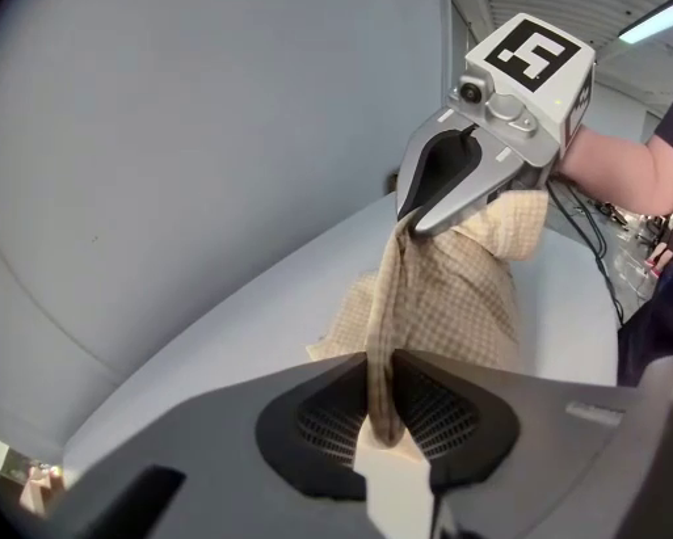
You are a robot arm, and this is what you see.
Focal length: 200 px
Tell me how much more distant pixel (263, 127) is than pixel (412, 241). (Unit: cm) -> 20.8
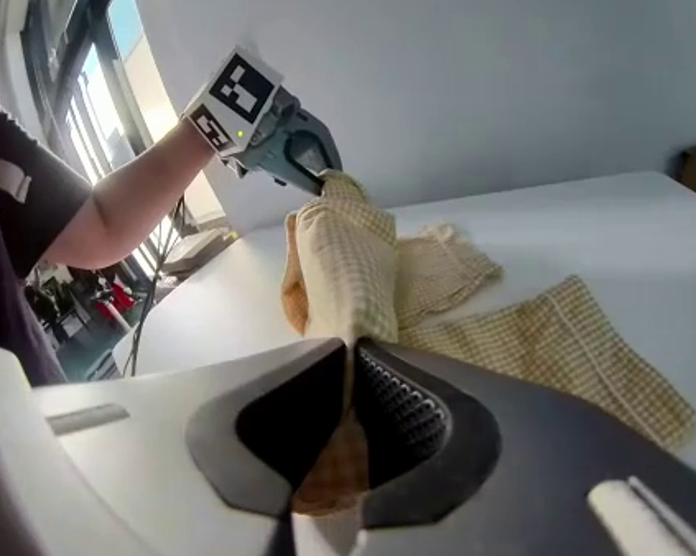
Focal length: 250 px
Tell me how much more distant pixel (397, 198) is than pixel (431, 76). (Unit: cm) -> 22.0
